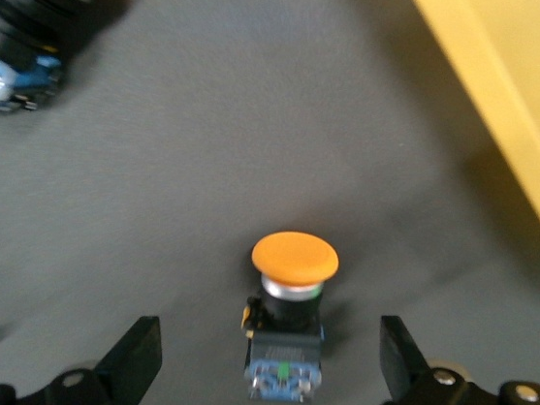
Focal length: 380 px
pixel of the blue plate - Not in frame.
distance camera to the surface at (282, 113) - 0.174 m.
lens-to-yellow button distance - 0.171 m.
